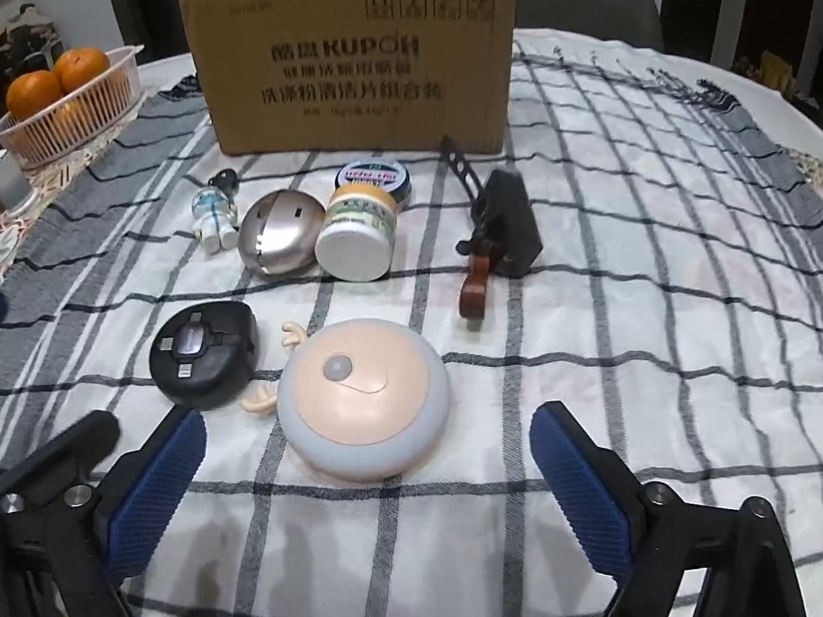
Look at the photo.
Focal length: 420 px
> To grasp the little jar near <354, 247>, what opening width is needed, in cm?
about 3.6 cm
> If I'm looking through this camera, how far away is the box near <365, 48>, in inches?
about 9.4 in
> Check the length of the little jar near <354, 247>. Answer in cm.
about 5.2 cm
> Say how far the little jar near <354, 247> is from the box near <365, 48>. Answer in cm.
about 14.1 cm
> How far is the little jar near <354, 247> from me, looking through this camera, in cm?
about 20.6 cm
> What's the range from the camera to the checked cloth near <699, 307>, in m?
about 0.188 m
